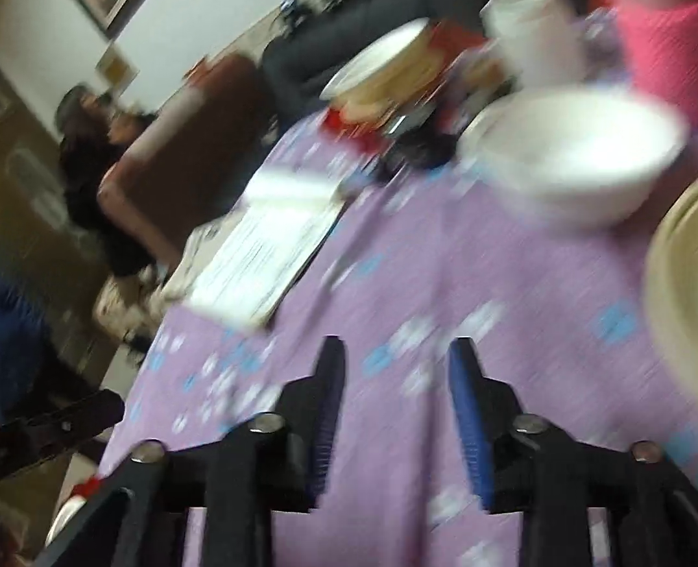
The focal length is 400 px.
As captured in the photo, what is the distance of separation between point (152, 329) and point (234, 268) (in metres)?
1.921

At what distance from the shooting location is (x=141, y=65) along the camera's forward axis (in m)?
1.886

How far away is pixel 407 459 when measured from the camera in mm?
219

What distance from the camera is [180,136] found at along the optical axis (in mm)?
1376

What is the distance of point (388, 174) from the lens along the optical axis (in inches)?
16.13

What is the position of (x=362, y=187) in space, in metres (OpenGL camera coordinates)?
(0.015, 0.108, -0.439)

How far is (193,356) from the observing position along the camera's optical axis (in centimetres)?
42.8

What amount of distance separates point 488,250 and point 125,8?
2379 mm

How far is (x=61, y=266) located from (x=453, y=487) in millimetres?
3348

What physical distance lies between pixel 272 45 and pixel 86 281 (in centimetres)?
242.2

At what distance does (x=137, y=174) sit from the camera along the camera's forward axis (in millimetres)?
1241

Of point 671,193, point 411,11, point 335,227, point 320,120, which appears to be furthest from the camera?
point 411,11

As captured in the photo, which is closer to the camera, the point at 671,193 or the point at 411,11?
the point at 671,193

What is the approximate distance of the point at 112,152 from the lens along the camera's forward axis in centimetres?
129.7

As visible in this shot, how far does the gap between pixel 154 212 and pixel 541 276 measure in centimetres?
137.1

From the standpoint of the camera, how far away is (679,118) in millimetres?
207

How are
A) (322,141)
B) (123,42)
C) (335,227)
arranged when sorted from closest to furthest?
1. (335,227)
2. (322,141)
3. (123,42)

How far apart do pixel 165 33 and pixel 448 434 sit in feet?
7.517

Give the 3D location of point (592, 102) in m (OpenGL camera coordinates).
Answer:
(0.185, 0.138, -0.242)

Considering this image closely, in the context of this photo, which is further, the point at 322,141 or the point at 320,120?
the point at 320,120

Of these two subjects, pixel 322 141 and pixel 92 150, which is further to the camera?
pixel 92 150

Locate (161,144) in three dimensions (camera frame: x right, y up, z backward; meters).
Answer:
(-0.717, 0.500, -1.316)

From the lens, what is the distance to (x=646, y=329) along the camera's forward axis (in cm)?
17.1
